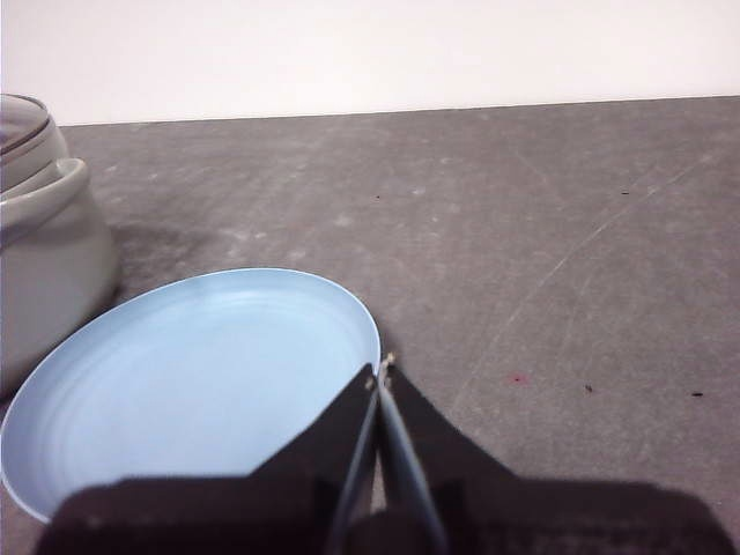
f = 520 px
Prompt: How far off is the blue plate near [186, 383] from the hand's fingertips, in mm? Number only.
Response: 217

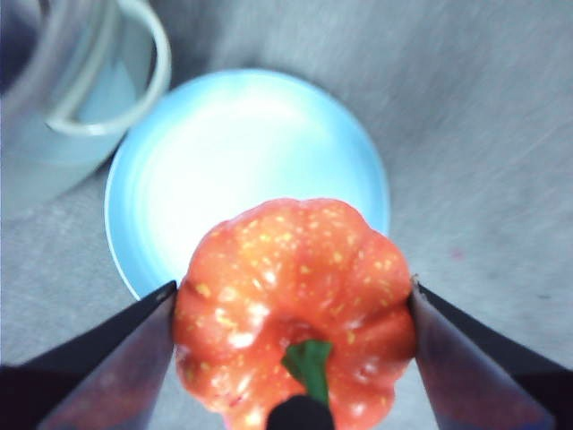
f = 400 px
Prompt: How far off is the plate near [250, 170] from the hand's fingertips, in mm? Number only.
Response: 190

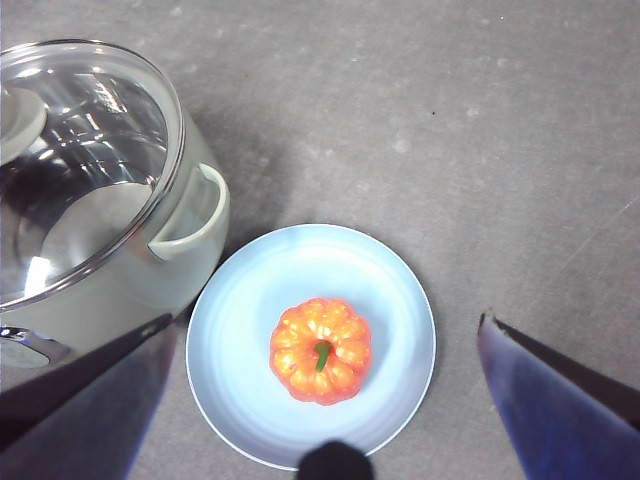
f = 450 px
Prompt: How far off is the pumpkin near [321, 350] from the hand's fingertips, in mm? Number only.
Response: 196

